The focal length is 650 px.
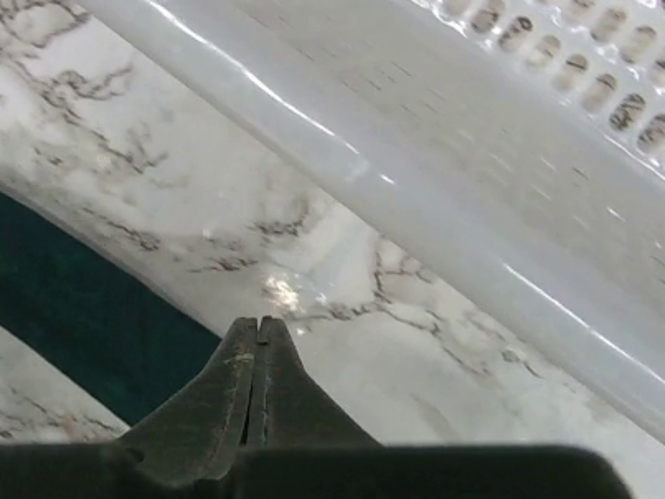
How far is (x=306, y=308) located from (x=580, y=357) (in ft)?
0.410

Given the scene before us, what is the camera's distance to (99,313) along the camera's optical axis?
8.66 inches

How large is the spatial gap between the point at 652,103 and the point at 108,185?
173mm

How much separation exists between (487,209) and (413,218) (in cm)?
1.1

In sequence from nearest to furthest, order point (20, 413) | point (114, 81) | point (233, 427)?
point (233, 427), point (114, 81), point (20, 413)

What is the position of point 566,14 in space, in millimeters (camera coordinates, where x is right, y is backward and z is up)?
(66, -187, 67)

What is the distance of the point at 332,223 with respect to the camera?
0.694 ft

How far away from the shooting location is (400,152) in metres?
0.104

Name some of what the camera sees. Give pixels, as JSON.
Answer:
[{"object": "tie", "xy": [4, 271]}]

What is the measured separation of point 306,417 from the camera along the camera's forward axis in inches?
3.49

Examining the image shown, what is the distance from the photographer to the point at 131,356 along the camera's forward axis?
0.723 ft

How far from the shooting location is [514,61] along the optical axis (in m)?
0.191

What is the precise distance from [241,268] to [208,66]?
121mm

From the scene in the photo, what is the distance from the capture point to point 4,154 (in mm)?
228

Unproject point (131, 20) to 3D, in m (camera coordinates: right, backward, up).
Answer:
(-0.033, -0.105, 0.038)

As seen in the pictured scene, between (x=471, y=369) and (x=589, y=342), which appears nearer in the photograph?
(x=589, y=342)

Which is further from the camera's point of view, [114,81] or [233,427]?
[114,81]

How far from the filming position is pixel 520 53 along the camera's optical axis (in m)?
0.191
